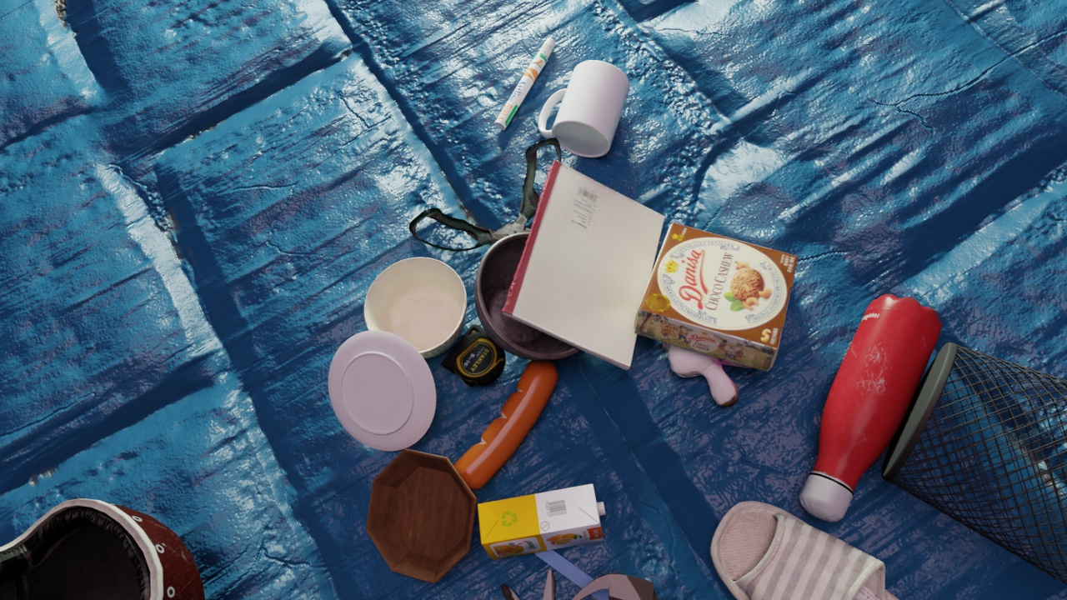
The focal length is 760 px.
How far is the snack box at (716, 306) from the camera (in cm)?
82.2
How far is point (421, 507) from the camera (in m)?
0.770
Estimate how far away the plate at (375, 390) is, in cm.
82.5
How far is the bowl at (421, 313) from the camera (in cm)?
86.6
